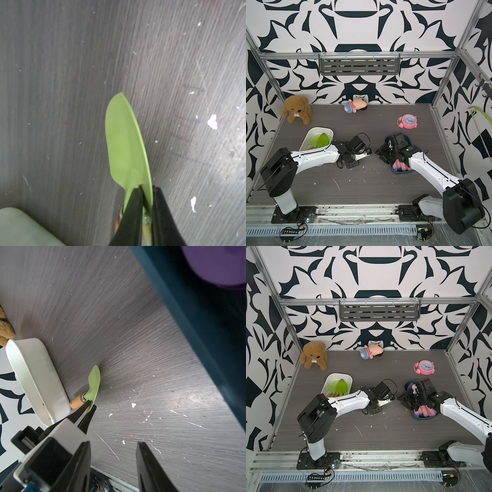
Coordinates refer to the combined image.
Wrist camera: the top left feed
what's the in-plane offset to the white box at <4, 225> from the tool tip's line
18.2 centimetres left, 10.9 centimetres down

What distance along the pointing axis separates the jaws from the white box at <4, 225>?
Approx. 3.9 centimetres

